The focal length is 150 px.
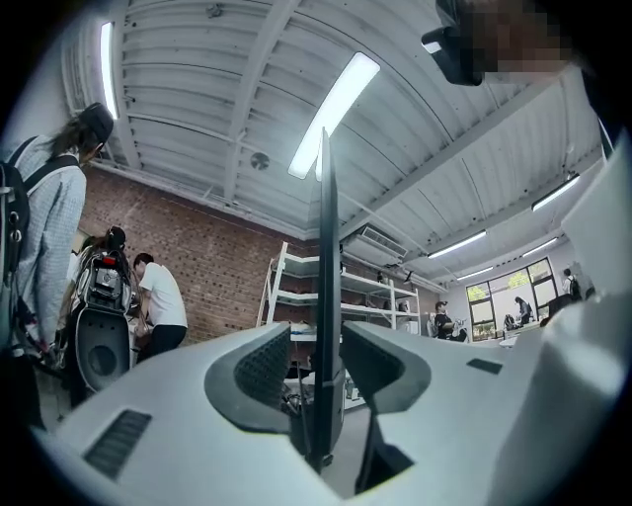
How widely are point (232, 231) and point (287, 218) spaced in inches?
40.32

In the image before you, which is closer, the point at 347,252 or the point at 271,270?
the point at 271,270

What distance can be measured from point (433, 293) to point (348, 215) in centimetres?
514.0

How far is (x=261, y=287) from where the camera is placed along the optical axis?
200.5cm

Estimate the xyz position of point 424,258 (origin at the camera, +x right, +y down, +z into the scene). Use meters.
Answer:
(2.876, 0.181, 3.480)

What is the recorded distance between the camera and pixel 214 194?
2.00 meters

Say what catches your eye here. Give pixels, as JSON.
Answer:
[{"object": "screen", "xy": [323, 247]}]

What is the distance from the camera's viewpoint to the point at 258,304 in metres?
1.90

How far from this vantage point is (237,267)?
1.93 metres

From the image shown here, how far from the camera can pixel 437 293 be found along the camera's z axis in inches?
201.09

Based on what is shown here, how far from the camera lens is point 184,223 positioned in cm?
171.1

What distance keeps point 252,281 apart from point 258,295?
0.732ft

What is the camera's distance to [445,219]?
2181 mm

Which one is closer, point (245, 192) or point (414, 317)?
point (245, 192)

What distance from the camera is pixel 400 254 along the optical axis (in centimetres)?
283.7

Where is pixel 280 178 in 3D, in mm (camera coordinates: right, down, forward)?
(-498, -1028, 1933)

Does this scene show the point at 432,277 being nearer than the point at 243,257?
No

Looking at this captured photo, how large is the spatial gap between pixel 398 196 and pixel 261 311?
2.35 meters
